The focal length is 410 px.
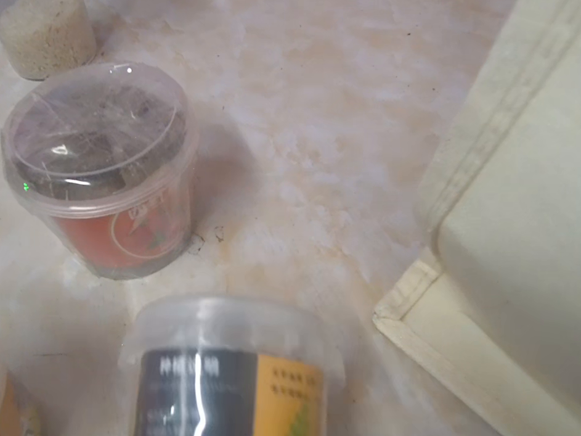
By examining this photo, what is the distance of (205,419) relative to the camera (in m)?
0.10

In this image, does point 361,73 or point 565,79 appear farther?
point 361,73

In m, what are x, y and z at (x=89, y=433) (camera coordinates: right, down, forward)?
(-0.078, 0.078, 0.146)

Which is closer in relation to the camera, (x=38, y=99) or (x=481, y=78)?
(x=481, y=78)

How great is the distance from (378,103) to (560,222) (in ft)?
0.70

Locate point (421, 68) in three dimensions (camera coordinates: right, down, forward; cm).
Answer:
(9.0, -9.9, 32.3)

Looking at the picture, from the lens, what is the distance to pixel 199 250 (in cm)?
20.7

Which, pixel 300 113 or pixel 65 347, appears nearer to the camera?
pixel 65 347

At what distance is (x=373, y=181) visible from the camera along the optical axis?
0.805 feet

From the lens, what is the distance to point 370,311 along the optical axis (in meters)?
0.19

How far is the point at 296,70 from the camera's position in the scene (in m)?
0.32

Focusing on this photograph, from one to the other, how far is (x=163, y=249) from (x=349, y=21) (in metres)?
0.27

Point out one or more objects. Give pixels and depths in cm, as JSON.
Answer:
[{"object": "tipped jar", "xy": [198, 404], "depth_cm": 10.1}]

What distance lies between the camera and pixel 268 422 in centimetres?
10.2

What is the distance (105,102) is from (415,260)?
160mm

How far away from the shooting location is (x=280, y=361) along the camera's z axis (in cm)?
11.1

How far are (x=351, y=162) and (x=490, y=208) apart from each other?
153 mm

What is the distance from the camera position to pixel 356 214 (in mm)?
229
